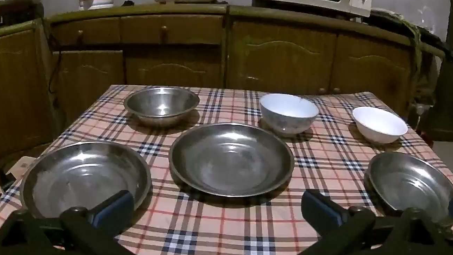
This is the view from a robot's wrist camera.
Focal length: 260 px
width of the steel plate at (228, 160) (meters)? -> about 0.204 m
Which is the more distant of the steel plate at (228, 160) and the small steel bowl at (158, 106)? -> the small steel bowl
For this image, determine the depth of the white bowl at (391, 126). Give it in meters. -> about 0.548 m
